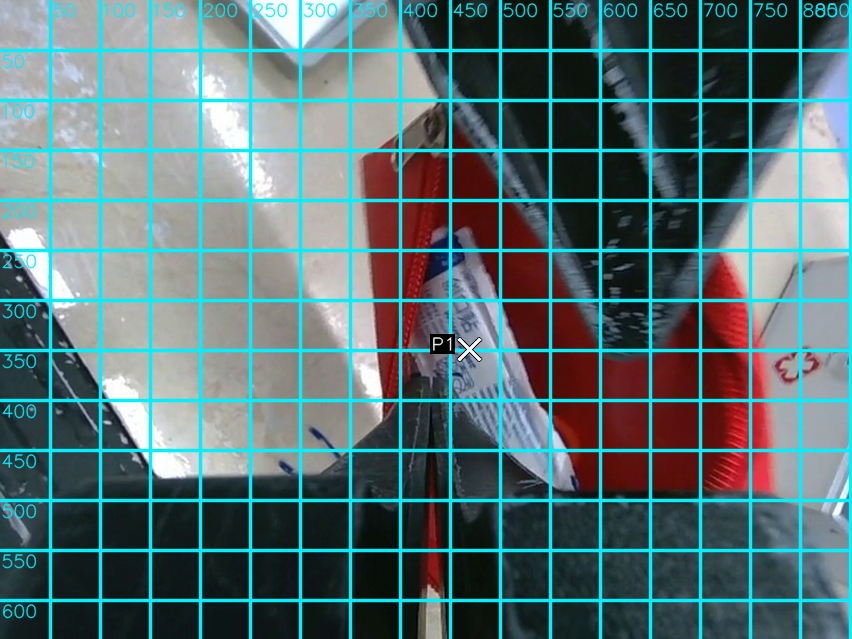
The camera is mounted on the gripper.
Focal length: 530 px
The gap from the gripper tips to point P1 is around 19 mm.
